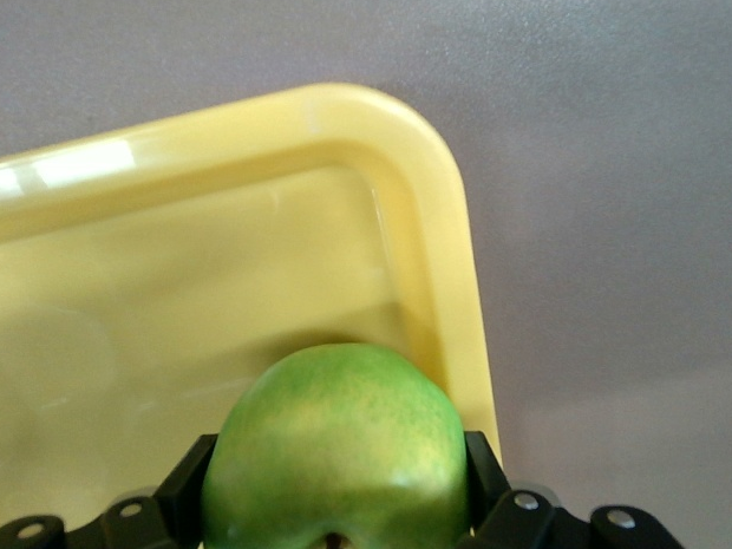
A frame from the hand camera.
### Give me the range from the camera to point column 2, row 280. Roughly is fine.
By my estimate, point column 2, row 280 is 16 cm from the camera.

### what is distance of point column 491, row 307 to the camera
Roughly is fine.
The camera is separated from point column 491, row 307 by 18 cm.

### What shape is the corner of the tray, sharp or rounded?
Rounded

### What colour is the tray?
The tray is yellow.

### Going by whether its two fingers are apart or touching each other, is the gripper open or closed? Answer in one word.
Open

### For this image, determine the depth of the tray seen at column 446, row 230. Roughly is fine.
The estimated depth of the tray seen at column 446, row 230 from the camera is 13 cm.

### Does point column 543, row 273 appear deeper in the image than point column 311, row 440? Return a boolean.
True

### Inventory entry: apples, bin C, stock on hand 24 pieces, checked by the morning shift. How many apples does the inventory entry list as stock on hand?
24 pieces

